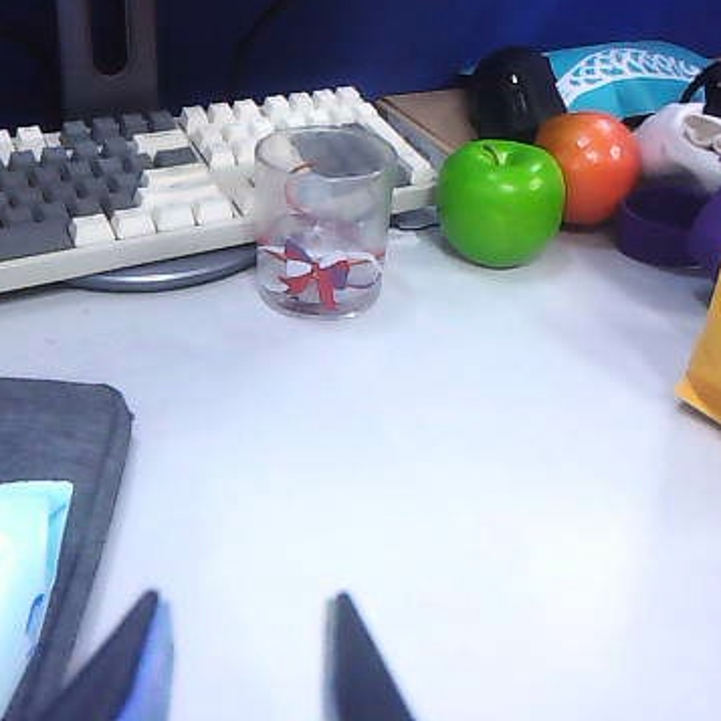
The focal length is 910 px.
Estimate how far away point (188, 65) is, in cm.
67.8
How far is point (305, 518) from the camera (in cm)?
38.2
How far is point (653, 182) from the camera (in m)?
0.605
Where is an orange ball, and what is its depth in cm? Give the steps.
Pixel: (590, 144)
Edge pixels: (574, 113), (612, 213)
Span in pixels = √((612 - 574)² + (213 - 113)²) = 107 px
Actual span ≈ 7.1 cm
Distance from the camera = focal length · actual span / span in pixels = 910 · 7.1 / 107 = 60.4 cm
